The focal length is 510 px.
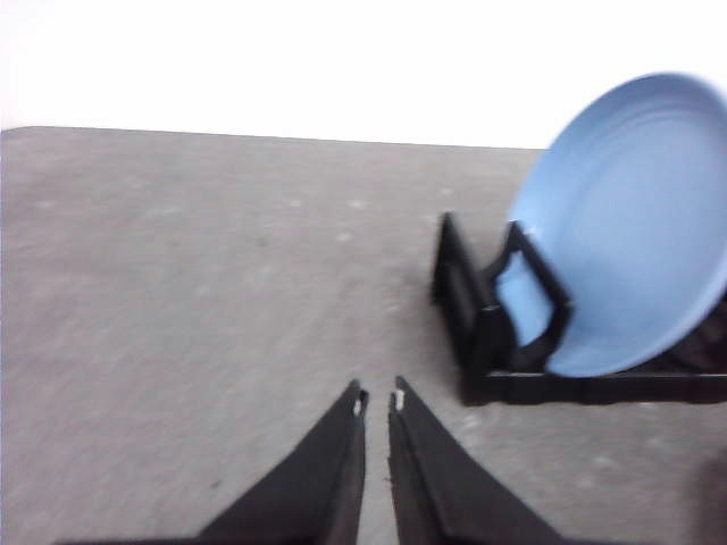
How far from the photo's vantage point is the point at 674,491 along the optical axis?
293 millimetres

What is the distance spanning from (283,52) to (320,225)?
0.279 metres

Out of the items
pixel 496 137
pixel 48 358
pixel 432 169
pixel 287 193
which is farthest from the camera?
pixel 496 137

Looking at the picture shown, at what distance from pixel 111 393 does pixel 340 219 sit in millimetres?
277

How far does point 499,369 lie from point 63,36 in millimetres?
654

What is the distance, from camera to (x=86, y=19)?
0.623 meters

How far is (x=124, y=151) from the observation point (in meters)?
0.633

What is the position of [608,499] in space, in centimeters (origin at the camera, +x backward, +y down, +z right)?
(-28.5, 12.5, 12.6)

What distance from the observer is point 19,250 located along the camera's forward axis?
0.437 m

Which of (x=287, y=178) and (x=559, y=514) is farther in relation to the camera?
(x=287, y=178)

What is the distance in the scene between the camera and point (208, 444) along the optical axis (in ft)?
0.962

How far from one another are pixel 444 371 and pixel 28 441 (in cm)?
25.1

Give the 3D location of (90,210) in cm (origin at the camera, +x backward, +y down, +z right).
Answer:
(-50.4, -6.0, -28.0)

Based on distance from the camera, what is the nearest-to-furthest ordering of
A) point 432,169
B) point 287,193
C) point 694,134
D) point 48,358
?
1. point 694,134
2. point 48,358
3. point 287,193
4. point 432,169

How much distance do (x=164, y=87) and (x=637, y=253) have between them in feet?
1.985

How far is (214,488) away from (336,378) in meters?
0.102

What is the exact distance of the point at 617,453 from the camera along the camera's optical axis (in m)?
0.312

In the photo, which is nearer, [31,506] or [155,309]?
[31,506]

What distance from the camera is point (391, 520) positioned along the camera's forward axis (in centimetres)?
26.3

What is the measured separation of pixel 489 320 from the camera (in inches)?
11.72

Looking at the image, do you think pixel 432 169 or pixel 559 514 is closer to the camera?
pixel 559 514

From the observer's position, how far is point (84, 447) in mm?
285

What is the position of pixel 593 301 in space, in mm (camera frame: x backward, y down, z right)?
(-353, 20, 146)
